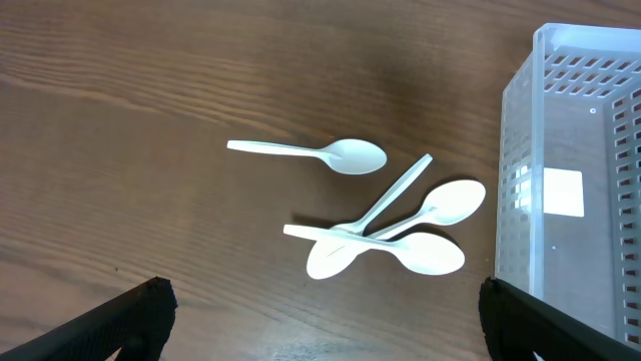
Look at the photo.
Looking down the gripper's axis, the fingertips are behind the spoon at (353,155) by 238 millimeters.
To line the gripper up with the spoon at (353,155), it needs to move 31 millimeters to the right.
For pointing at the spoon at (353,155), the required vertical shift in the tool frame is down.
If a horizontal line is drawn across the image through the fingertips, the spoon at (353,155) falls above it.
